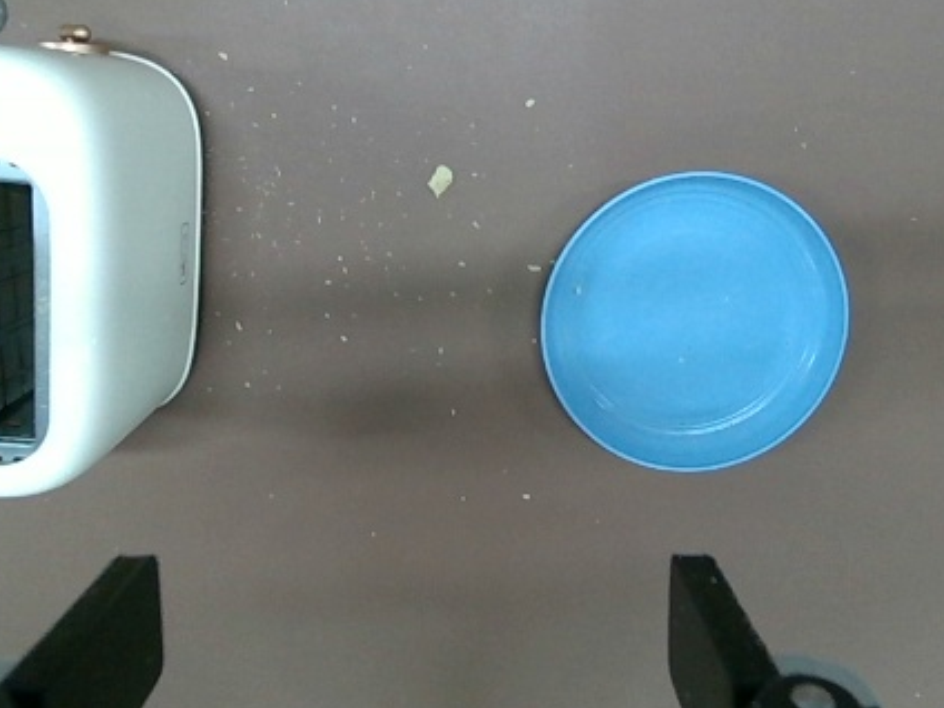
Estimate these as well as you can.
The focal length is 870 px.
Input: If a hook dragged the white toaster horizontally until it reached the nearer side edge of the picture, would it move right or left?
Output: Left.
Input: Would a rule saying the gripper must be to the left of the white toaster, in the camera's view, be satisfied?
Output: No.
